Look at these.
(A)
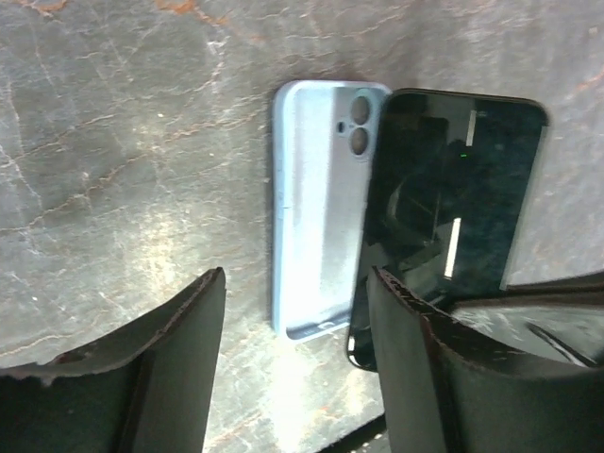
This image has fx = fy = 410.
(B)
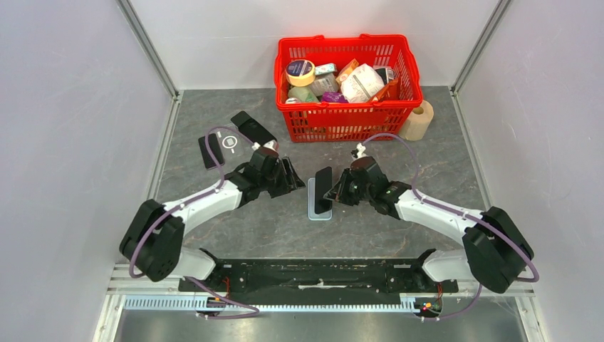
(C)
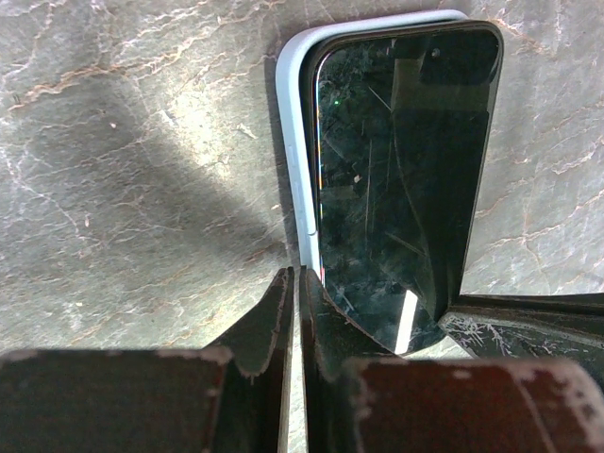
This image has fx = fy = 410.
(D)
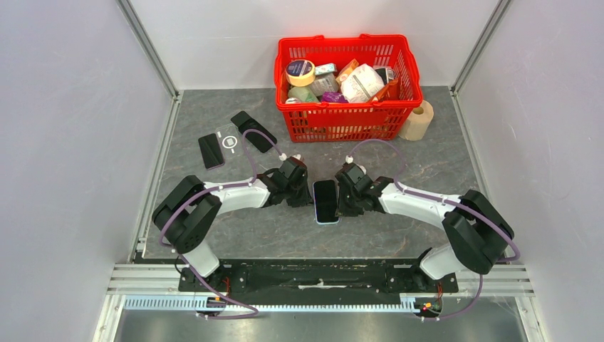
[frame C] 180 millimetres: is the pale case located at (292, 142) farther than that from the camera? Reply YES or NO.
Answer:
NO
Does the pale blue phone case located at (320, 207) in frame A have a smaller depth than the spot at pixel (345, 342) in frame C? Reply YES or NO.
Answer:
NO
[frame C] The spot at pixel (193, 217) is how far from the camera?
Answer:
approx. 132 millimetres
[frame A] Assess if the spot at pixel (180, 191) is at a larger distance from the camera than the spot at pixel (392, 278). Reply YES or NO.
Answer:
YES
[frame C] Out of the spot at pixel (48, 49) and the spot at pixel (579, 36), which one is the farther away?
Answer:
the spot at pixel (579, 36)
